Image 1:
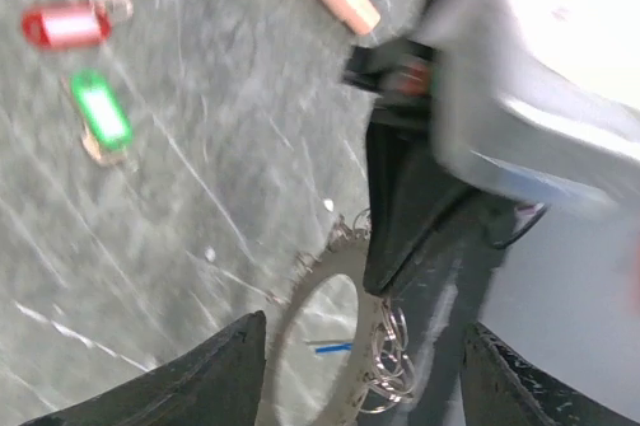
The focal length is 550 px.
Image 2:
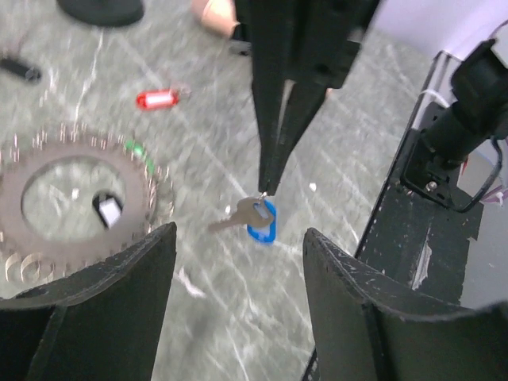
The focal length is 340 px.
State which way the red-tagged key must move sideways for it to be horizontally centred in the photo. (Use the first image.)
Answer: Right.
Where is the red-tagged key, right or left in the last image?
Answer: Left.
